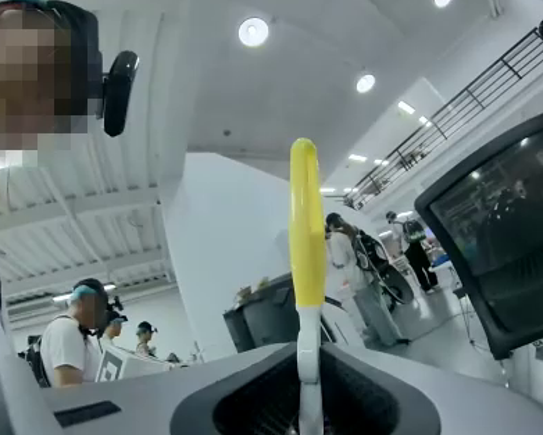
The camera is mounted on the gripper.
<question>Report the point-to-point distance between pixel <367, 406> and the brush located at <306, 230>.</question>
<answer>Approximately 0.08 meters.</answer>
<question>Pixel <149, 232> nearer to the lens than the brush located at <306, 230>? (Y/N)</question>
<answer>N</answer>
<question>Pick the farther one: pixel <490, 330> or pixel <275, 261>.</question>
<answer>Pixel <275, 261> sits farther back.</answer>
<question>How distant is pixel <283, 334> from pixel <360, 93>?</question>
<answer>It's about 5.39 meters.</answer>
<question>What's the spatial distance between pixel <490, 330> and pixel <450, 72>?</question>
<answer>Looks like 5.78 meters.</answer>
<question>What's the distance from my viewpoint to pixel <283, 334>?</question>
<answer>Its depth is about 1.21 meters.</answer>
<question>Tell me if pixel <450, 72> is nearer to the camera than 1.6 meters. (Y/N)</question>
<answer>N</answer>
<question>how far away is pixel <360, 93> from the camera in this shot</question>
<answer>Maybe 4.47 meters.</answer>
